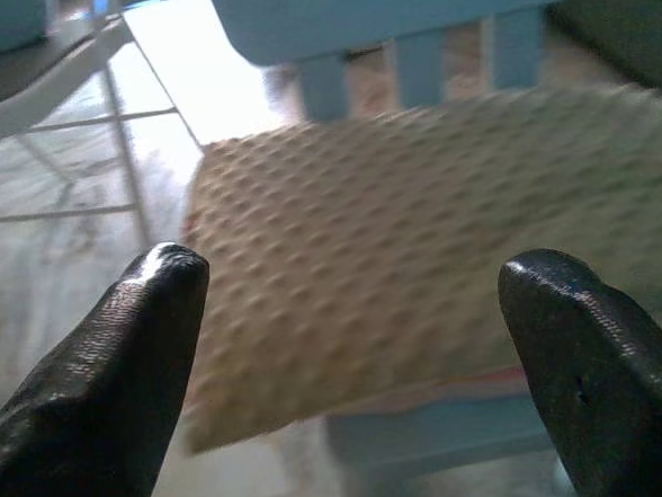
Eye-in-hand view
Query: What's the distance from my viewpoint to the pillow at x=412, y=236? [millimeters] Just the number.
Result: 276
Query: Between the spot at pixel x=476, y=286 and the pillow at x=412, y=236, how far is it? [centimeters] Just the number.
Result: 4.8
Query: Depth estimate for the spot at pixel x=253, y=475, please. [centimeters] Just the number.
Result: 60.1
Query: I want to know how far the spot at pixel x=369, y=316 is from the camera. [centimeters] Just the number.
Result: 25.2
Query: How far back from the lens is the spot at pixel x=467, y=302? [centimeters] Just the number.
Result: 25.0
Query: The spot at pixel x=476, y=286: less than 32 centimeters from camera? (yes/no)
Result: yes
